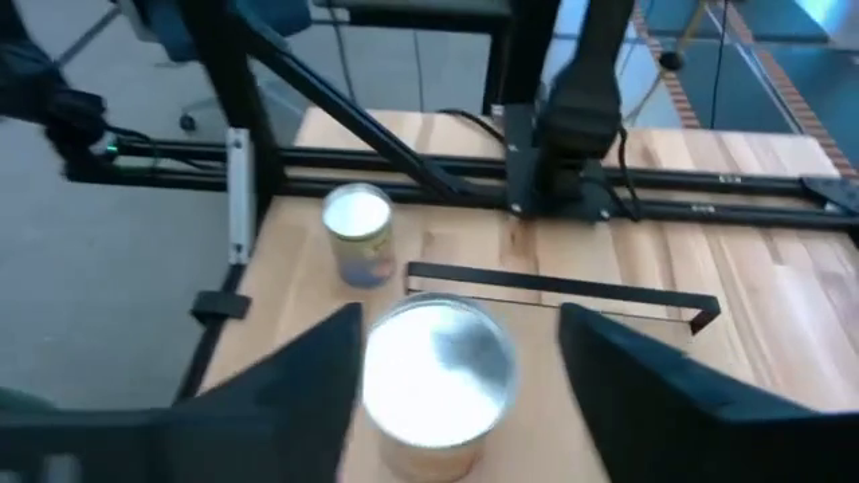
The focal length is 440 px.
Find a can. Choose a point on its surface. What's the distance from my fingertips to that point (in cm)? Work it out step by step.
Where the fingertips would meet: at (469, 318), depth ~ 10.9 cm
Can: at (356, 205), depth ~ 43.2 cm
Forward = object depth - fingertip depth = 43.2 - 10.9 = 32.3 cm
Right of the fingertips ~ -8.1 cm
Down from the fingertips ~ -5.7 cm
Distance = sqrt(forward**2 + right**2 + down**2) = sqrt(32.3**2 + (-8.1)**2 + (-5.7)**2) = 33.8 cm
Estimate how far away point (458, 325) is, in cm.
19.8
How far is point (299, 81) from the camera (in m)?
0.433
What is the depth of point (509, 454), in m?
0.252
